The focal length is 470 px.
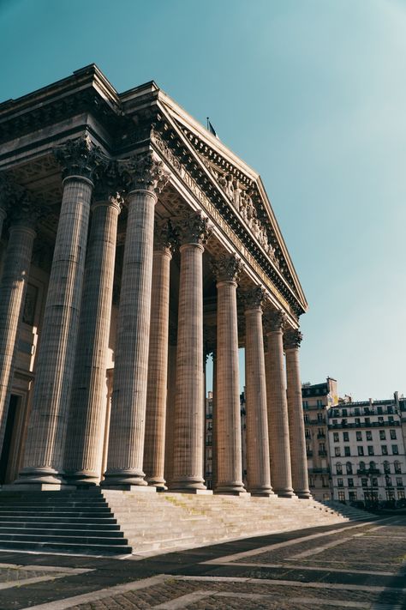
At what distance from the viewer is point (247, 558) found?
12.2 meters

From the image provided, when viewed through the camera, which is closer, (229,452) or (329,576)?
(329,576)

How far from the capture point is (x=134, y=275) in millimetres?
22469

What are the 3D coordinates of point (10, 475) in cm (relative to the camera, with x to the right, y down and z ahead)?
(-1163, 1031, 2844)

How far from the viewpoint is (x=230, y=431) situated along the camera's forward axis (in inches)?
1184

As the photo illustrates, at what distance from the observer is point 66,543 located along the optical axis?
45.4ft

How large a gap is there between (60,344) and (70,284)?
2.82 meters

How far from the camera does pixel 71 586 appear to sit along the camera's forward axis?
8.21 m

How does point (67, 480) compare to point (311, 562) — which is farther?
point (67, 480)

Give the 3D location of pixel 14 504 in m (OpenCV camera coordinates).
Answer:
(-6.97, 7.33, 17.34)

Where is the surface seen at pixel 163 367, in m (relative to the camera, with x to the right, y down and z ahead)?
(-2.20, 3.45, 25.92)

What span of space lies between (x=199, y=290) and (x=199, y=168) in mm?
7808

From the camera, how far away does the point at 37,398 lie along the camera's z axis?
64.4 feet

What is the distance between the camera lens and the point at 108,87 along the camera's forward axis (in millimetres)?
24500

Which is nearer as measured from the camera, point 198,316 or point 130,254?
point 130,254

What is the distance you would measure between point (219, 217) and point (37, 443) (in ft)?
66.4

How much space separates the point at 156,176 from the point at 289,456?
27.0m

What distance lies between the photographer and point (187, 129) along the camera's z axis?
94.7 ft

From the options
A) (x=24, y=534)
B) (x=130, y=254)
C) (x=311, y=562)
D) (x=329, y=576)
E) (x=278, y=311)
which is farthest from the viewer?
(x=278, y=311)

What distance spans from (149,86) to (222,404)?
1957 cm

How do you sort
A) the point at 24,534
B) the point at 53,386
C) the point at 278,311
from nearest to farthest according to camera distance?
the point at 24,534 < the point at 53,386 < the point at 278,311

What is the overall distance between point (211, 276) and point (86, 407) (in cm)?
2215

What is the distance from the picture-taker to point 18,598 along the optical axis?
23.9 ft
